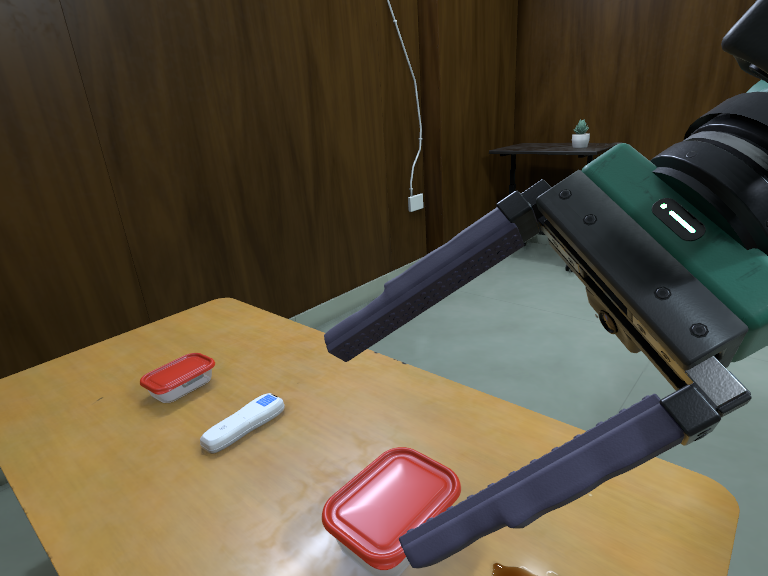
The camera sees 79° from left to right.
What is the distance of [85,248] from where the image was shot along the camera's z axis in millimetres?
1336

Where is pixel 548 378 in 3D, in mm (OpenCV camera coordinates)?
(561, 309, 1583)

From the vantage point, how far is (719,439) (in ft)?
4.13

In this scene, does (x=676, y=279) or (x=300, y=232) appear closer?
(x=676, y=279)

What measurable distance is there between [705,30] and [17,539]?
314.4cm

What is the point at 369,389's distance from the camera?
2.789ft

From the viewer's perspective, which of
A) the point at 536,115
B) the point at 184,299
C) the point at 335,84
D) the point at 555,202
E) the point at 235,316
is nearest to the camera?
the point at 555,202

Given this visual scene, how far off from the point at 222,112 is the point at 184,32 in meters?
0.25

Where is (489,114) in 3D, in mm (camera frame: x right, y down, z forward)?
(600, -986, 2637)

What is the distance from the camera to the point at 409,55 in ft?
7.25

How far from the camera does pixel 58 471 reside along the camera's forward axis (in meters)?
0.70

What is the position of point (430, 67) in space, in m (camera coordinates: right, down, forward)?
(0.225, -1.067, 2.245)

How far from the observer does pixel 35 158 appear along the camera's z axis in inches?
47.60

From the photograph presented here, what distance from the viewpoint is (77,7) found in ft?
3.98

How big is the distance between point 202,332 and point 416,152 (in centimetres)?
161.7

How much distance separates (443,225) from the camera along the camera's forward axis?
2.50 meters

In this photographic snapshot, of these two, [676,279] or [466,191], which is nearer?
[676,279]

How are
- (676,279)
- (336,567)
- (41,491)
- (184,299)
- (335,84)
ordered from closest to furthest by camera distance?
(676,279)
(336,567)
(41,491)
(184,299)
(335,84)

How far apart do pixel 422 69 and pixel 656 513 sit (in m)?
2.18

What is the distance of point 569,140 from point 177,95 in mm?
2141

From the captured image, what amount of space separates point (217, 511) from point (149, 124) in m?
1.22

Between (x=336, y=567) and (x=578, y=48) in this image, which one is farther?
(x=578, y=48)

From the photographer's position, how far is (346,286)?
2188 millimetres
